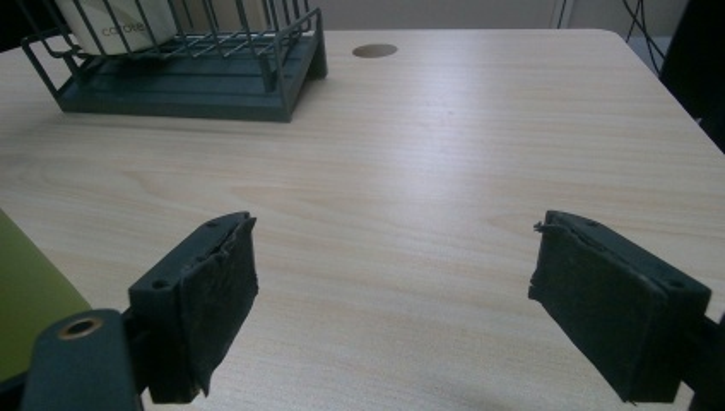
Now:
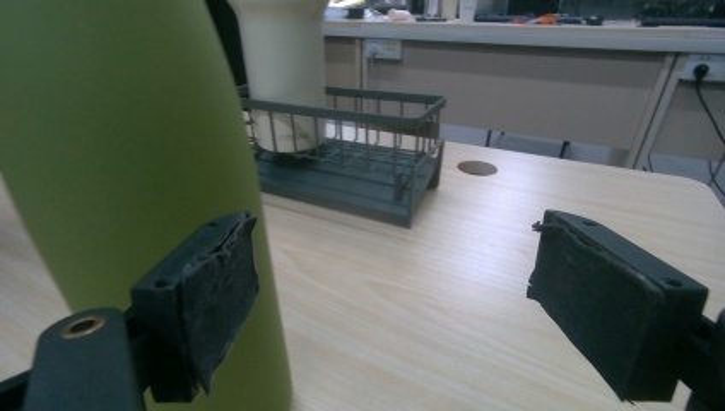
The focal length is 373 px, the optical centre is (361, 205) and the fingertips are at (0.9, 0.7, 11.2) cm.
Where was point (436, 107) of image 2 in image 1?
out of view
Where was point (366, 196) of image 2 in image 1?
[231, 93]
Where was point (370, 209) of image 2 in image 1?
[236, 108]
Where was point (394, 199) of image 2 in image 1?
[265, 91]
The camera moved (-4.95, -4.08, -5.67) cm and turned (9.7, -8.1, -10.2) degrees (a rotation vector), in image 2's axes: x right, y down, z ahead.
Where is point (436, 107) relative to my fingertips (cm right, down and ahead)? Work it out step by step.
Same point in image 1: out of view, so can't triangulate
Estimated depth ~ 34.1 cm
Right of the camera = (x - centre x) * depth / focal length = (436 - 361) * 34.1 / 373 = 6.9 cm
Down from the camera = (y - centre y) * depth / focal length = (107 - 205) * 34.1 / 373 = -9.0 cm
From the fingertips = (right, down, depth) - fingertips = (6.9, -9.0, 34.1) - (0.9, 0.7, 11.2) = (6.0, -9.7, 22.9) cm
Would the fingertips close on that exact spot? no
